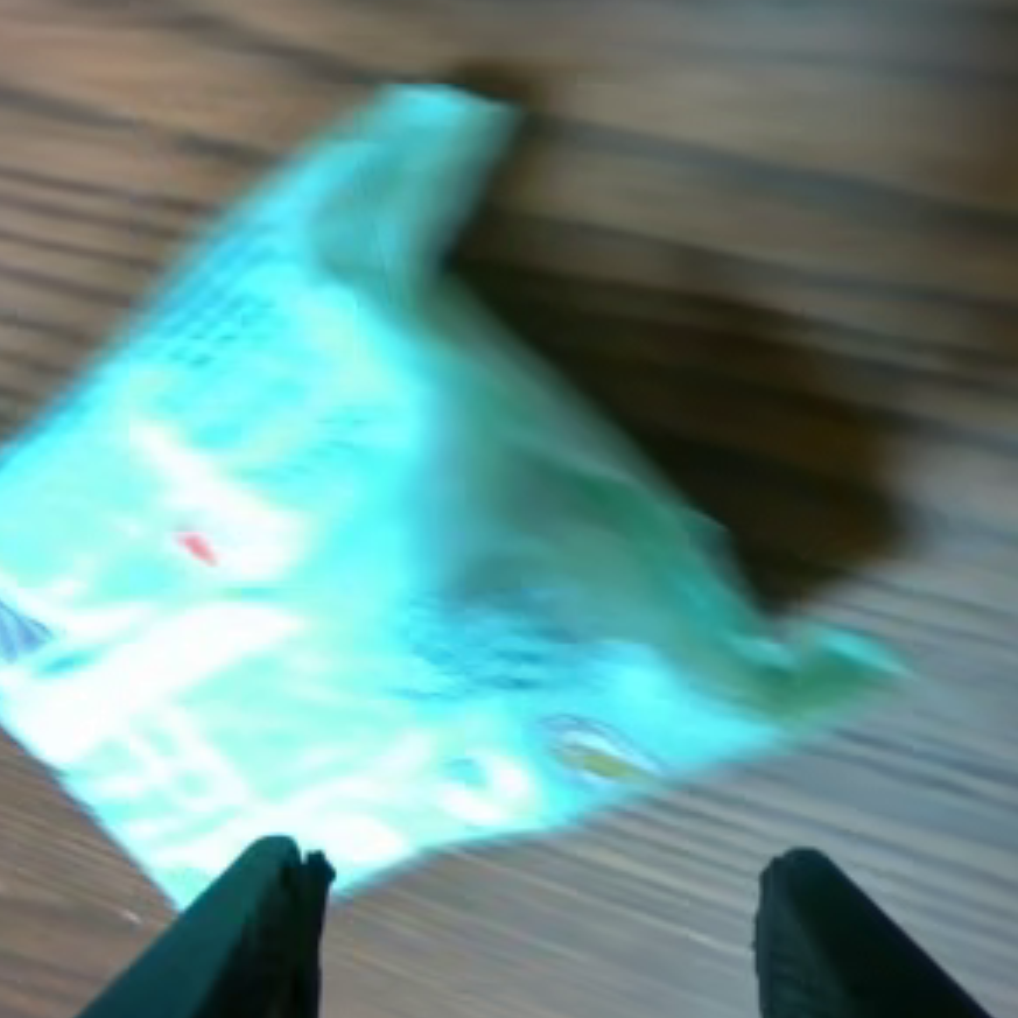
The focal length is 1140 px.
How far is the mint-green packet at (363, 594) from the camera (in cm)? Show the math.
Physical size ≈ 6.8 cm
Edge pixels: (157, 293), (525, 830)
Size in pixels = √((525 − 157)² + (830 − 293)²) = 651 px
Distance from the camera = focal length × physical size / size in pixels = 1140 × 6.8 / 651 = 11.9 cm
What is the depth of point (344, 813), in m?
0.13
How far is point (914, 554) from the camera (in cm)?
11.9
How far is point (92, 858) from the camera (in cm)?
20.1
